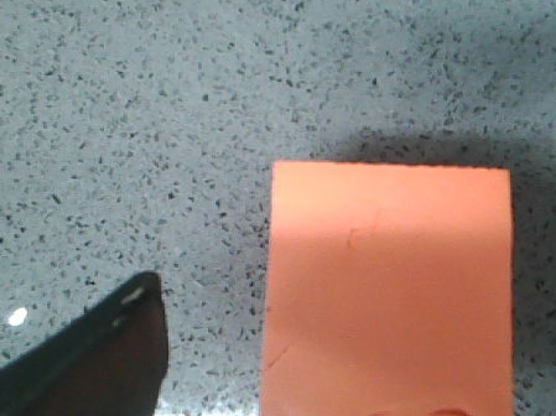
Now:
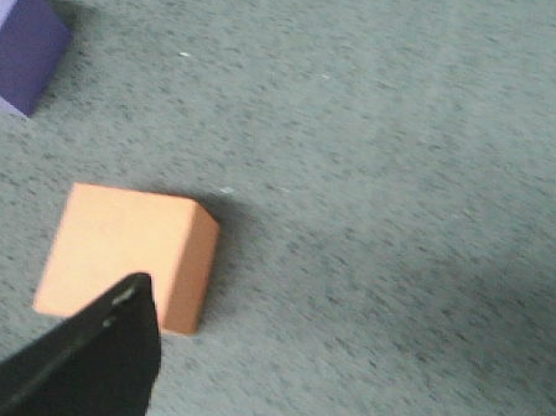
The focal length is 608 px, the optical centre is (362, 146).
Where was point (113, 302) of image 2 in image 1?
on the gripper
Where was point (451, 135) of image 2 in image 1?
out of view
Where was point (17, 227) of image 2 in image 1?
out of view
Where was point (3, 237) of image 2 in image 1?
out of view
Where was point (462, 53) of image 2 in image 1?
out of view
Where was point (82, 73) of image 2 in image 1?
out of view
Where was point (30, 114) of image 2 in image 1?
out of view
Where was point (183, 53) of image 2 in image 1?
out of view
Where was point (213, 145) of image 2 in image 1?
out of view
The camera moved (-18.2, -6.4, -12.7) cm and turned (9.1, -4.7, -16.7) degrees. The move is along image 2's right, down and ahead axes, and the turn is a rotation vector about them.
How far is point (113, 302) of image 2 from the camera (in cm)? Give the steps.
Same point in image 1: it moves with the camera, so can't triangulate
Depth ≈ 9.8 cm
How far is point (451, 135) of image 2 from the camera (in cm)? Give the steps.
Same point in image 1: out of view, so can't triangulate
Depth ≈ 37.2 cm
